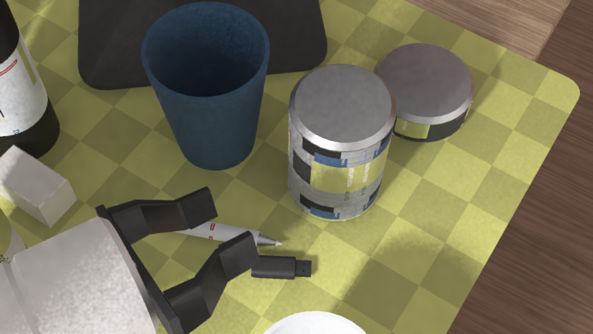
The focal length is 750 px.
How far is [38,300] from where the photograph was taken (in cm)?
38.2

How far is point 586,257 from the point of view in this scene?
1.389m

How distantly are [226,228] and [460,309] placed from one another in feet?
2.825

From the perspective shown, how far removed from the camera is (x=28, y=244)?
57.3cm

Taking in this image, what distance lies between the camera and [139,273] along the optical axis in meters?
0.413

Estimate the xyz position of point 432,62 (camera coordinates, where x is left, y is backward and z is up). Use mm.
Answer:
(-114, -628, 87)

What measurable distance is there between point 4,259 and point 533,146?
419mm

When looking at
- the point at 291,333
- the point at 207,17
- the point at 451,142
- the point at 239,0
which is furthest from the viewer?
the point at 239,0

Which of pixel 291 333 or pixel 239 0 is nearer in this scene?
pixel 291 333

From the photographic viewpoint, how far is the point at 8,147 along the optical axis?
590 millimetres

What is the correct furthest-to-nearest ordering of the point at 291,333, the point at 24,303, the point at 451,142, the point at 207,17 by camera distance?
the point at 451,142 > the point at 207,17 > the point at 291,333 > the point at 24,303

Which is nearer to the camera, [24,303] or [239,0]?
[24,303]

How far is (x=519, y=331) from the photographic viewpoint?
1312 mm

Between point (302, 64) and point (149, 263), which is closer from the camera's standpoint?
point (149, 263)

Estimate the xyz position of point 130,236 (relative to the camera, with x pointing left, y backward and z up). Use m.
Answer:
(0.105, -0.474, -0.044)

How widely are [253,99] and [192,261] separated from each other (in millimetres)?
132

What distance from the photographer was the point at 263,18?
68.4cm

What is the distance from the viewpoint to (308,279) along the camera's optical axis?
1.844ft

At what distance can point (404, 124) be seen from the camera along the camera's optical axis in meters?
0.608

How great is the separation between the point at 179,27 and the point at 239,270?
0.711 feet

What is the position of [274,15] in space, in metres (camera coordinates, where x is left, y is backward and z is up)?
(0.020, -0.686, 0.138)

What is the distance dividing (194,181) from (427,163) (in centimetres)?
19.1

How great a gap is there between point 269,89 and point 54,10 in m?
0.219
